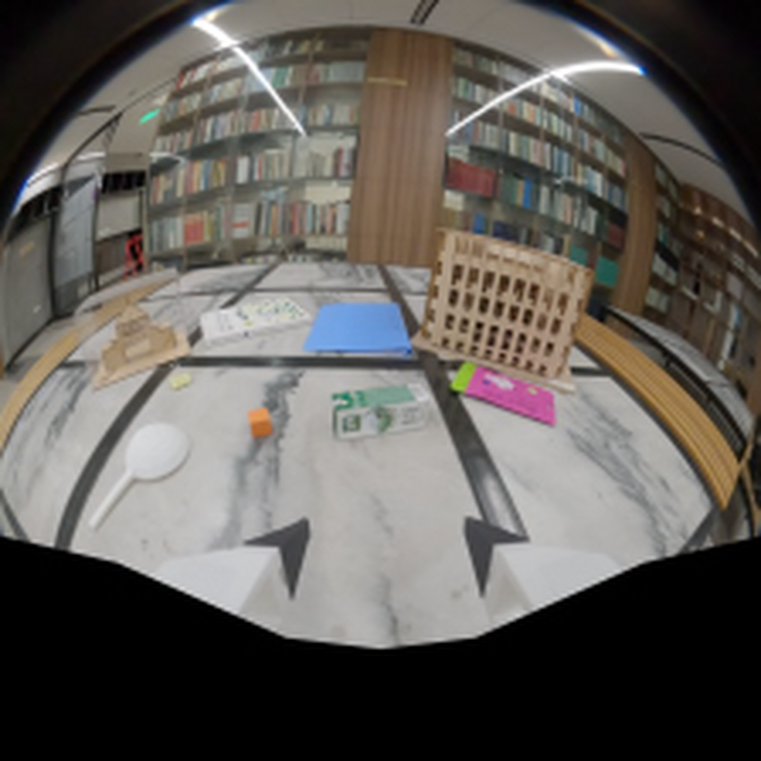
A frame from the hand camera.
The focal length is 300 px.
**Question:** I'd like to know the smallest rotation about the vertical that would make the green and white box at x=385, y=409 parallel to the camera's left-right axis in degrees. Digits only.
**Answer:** 18

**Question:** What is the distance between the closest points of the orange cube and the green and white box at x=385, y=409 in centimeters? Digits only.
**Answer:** 8.8

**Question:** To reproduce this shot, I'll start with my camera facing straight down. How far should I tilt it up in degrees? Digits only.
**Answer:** 59

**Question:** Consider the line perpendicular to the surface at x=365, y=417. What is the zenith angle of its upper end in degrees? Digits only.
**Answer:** 88

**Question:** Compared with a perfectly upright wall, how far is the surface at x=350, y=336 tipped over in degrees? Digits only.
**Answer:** 87

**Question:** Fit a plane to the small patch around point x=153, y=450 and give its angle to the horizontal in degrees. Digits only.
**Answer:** 6

